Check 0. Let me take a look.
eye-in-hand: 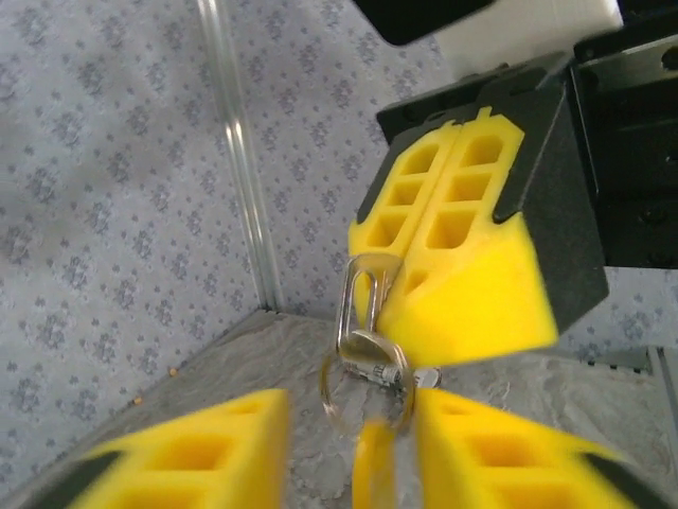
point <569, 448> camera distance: 6.4 centimeters.
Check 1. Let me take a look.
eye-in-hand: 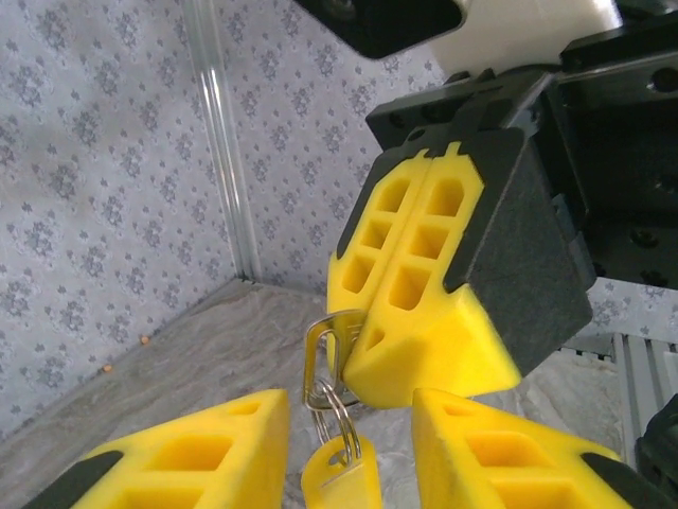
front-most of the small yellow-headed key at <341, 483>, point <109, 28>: The small yellow-headed key at <341, 483>.
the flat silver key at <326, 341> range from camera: 10.8 centimeters.
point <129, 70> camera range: 66.0 centimeters.
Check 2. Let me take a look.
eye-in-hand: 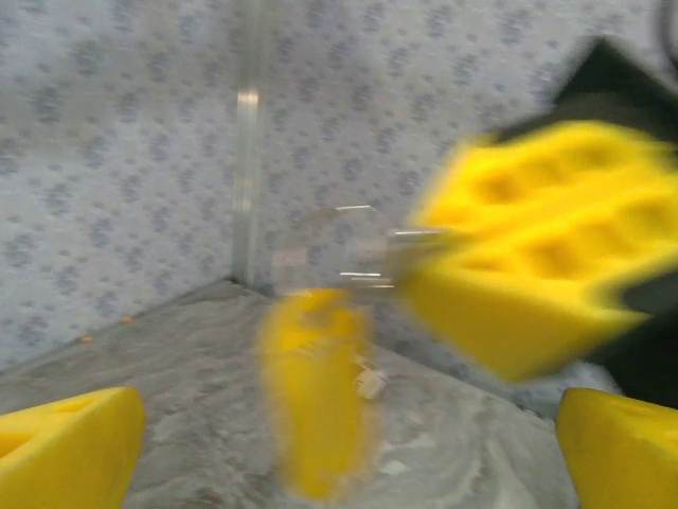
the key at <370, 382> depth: 62.1 centimeters.
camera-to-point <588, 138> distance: 9.4 centimeters.
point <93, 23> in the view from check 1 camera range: 60.3 centimeters.
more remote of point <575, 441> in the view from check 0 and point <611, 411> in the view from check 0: Point <611, 411> in the view from check 0.
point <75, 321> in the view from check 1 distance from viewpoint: 63.8 centimeters.
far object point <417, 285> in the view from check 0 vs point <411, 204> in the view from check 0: Point <411, 204> in the view from check 0.
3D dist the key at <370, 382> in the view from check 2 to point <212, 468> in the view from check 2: 24.4 centimeters.
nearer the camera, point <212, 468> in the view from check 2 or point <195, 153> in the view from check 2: Point <212, 468> in the view from check 2.
